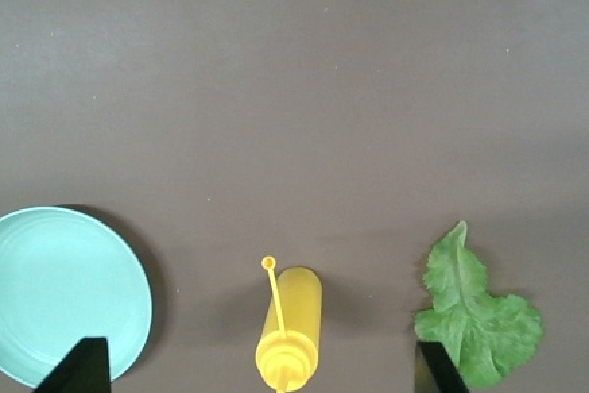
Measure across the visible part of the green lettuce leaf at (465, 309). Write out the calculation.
Real size ~ 14.0 cm
Edges: (427, 262), (514, 368)
Size in the image = sqrt((514 - 427)**2 + (368 - 262)**2) = 137 px
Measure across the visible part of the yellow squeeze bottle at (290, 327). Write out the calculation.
Real size ~ 4.6 cm
Edges: (264, 326), (320, 330)
Size in the image = sqrt((320 - 264)**2 + (330 - 326)**2) = 56 px
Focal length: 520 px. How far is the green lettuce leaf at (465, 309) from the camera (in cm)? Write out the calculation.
Distance = focal length * real size / size in the image = 520 * 14.0 / 137 = 53.1 cm
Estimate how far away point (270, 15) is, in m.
0.487
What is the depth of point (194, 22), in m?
0.493
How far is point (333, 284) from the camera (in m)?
0.527
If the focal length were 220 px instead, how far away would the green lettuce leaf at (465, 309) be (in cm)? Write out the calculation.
Distance = focal length * real size / size in the image = 220 * 14.0 / 137 = 22.5 cm
